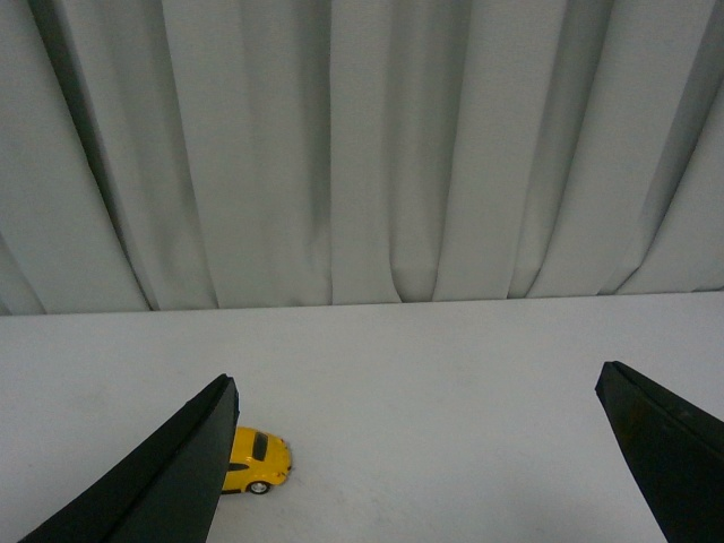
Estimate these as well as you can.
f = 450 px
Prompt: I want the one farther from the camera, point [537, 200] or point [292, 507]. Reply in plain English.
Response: That would be point [537, 200].

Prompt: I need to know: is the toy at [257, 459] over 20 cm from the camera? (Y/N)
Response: Y.

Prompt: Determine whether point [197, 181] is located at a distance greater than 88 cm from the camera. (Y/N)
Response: N.

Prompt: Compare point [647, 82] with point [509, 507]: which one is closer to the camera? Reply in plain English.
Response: Point [509, 507] is the nearer one.

